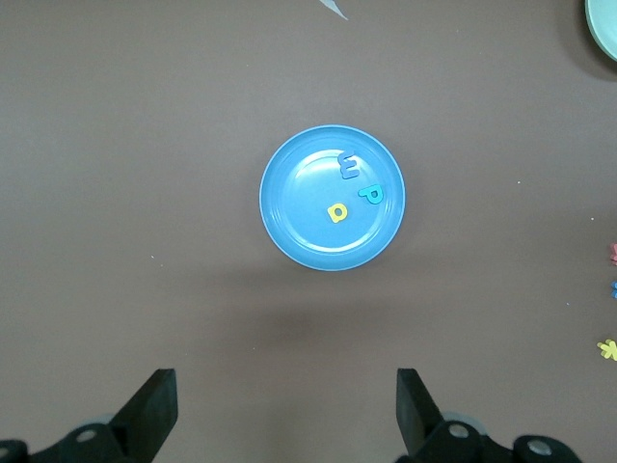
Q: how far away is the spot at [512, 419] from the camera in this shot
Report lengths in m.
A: 0.575 metres
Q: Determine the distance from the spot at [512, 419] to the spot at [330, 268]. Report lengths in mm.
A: 376 millimetres
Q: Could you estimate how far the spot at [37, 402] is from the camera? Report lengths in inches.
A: 22.8 inches
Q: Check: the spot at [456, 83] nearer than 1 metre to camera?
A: yep
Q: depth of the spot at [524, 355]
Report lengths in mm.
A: 561 millimetres
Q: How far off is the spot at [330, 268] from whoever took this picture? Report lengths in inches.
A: 20.6 inches
